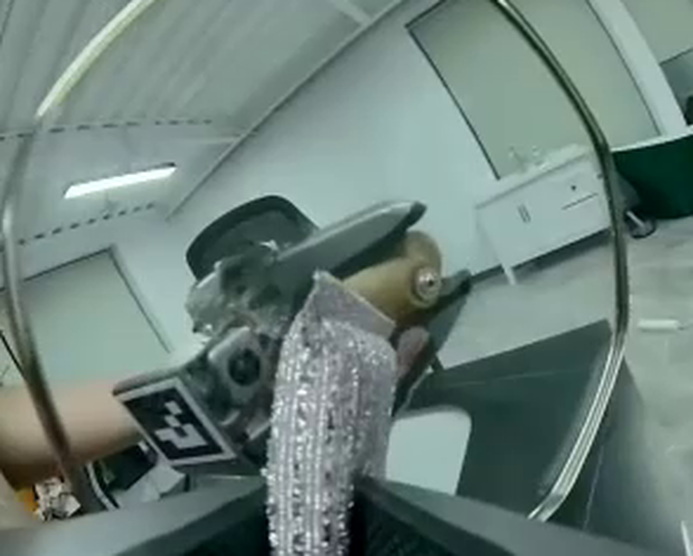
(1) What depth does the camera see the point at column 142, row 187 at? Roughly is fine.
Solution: 4.0m
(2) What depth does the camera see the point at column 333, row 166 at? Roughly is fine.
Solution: 3.6m
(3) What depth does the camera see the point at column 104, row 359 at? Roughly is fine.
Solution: 3.8m
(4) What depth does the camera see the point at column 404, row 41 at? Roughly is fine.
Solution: 3.0m
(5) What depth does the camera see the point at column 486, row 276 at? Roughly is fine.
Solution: 3.4m
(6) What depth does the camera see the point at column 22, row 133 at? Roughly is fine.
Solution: 1.9m
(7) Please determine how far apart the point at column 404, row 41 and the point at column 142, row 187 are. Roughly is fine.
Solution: 3.4m
